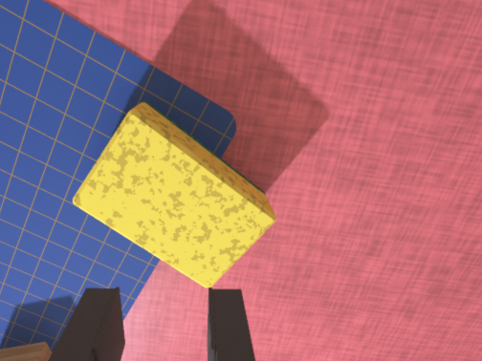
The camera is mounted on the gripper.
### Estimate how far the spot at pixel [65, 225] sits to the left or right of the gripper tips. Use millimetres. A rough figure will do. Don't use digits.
Seventy-six millimetres left

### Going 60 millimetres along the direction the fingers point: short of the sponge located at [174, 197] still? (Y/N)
Y

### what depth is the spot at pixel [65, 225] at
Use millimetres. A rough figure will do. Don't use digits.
Two hundred seventeen millimetres

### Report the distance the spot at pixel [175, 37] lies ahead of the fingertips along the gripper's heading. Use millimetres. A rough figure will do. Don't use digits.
One hundred eight millimetres

